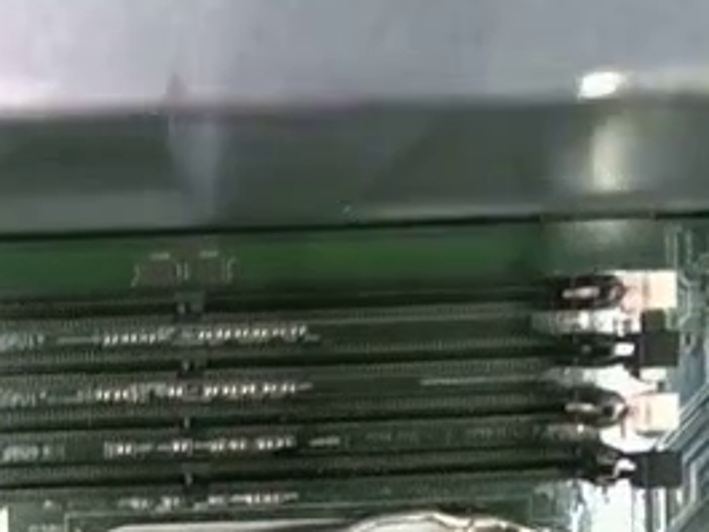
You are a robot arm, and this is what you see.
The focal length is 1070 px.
[request] Looking at this photo, what's the depth of point x=619, y=217? Reply in plain English.
[reply] 20.3cm, roughly.
[request] What distance separates point x=595, y=316 from the camera? Reply in plain English.
[reply] The depth is 19.5cm.
[request] How far does the camera sit from point x=399, y=316? Reply in plain English.
[reply] The camera is 19.5cm from point x=399, y=316.
[request] Depth estimate for point x=276, y=503, please. Reply in plain English.
[reply] That's 19.1cm.
[request] How far away from the viewer does point x=424, y=314 sit? Reply in plain English.
[reply] Point x=424, y=314 sits about 19.6cm away.
[request] How far do you reckon point x=424, y=314 is from point x=619, y=217? Reply in plain English.
[reply] Straight line: 4.0cm.
[request] Range to point x=271, y=300? Reply in plain English.
[reply] I'd say 19.2cm.
